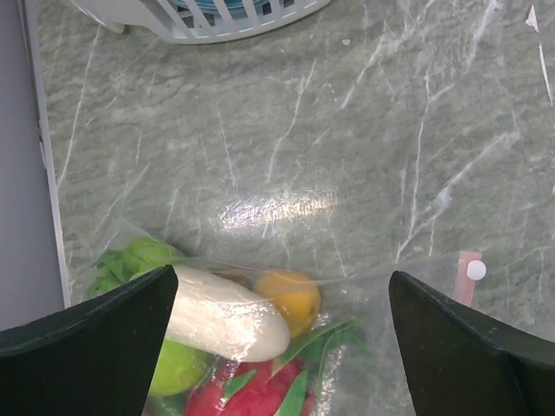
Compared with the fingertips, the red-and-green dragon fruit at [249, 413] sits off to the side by 2.9 centimeters to the left.
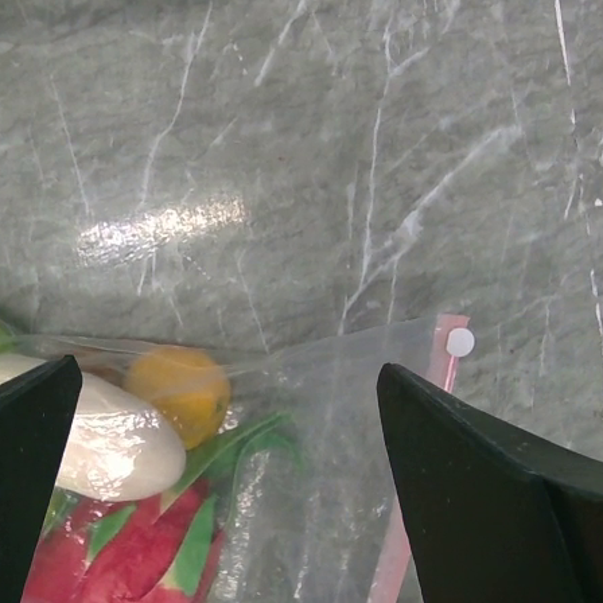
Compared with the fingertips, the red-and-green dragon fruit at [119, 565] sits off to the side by 5.7 centimeters to the left.
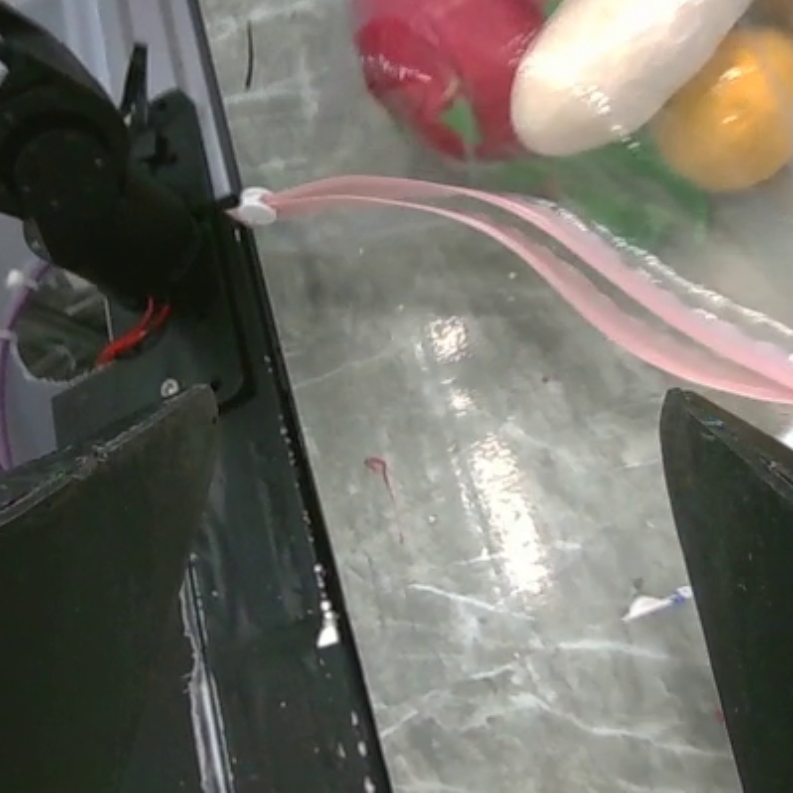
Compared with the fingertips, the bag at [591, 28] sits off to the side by 4.7 centimeters to the right.
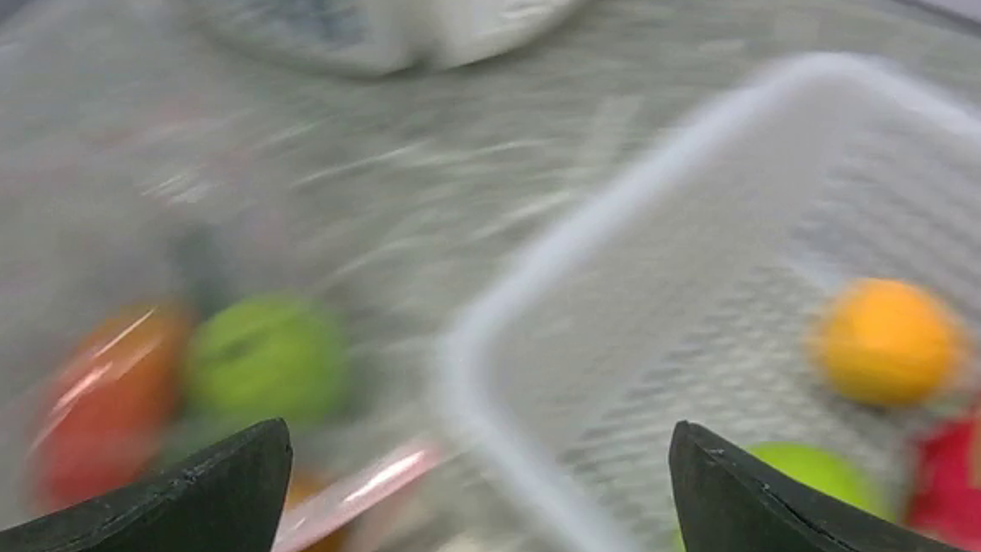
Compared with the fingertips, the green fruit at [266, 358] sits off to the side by 10.8 centimeters to the left.
